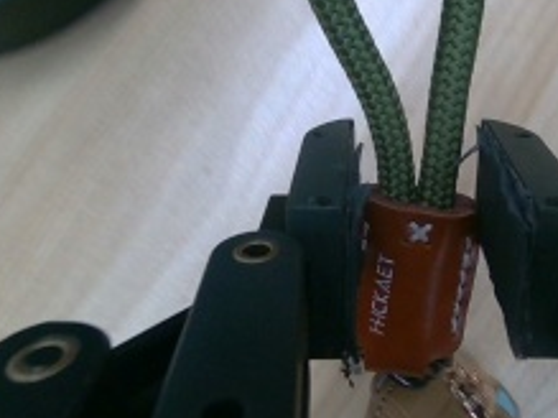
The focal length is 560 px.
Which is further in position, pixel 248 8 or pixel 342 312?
pixel 248 8

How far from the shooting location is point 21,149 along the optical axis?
0.19 metres

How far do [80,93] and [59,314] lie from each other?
0.07 meters

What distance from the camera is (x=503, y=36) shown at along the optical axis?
0.535ft

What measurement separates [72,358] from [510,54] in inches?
5.92

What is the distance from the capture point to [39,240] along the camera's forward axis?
0.19 metres

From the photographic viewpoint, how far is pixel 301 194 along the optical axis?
0.09m

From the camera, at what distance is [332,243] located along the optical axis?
8.2 centimetres

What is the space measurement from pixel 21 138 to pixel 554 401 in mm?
185

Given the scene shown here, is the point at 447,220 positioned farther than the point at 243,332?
Yes

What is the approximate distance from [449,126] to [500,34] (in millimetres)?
95

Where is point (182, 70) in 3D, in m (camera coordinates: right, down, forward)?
(-0.030, -0.044, 0.182)

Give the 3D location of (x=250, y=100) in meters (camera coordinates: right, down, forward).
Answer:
(-0.008, -0.034, 0.178)

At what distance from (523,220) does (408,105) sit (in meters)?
0.10

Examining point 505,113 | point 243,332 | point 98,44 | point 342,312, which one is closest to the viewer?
point 243,332

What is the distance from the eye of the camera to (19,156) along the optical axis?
191 millimetres

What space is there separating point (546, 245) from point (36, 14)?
0.523 feet

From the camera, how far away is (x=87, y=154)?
0.19 meters

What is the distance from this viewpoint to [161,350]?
76mm

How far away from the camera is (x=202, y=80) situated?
0.18m

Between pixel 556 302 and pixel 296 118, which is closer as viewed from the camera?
pixel 556 302

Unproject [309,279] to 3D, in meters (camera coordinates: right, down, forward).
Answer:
(0.005, 0.010, 0.084)

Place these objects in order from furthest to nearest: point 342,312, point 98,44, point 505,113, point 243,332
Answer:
1. point 98,44
2. point 505,113
3. point 342,312
4. point 243,332
